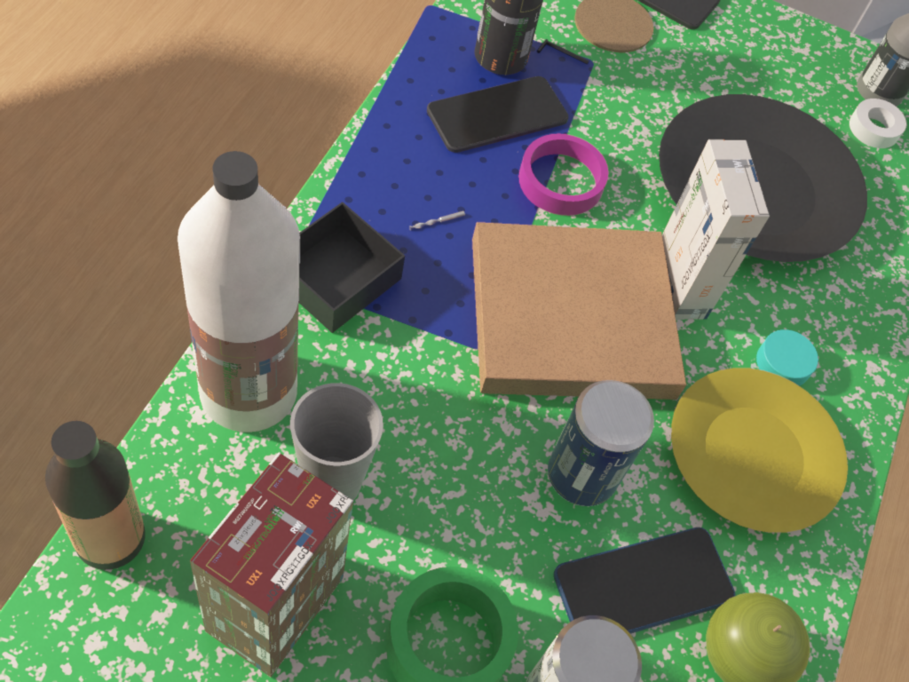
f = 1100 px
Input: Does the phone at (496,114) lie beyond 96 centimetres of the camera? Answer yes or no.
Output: Yes.
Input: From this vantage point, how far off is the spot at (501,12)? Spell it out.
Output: One hundred seventeen centimetres.
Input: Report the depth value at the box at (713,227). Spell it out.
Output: One hundred centimetres.
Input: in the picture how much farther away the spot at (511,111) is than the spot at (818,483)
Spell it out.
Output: Nineteen centimetres.
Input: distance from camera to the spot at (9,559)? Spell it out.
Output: One hundred sixty-nine centimetres.
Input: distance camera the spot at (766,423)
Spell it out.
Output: One hundred five centimetres.
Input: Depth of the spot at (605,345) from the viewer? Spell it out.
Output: One hundred four centimetres.
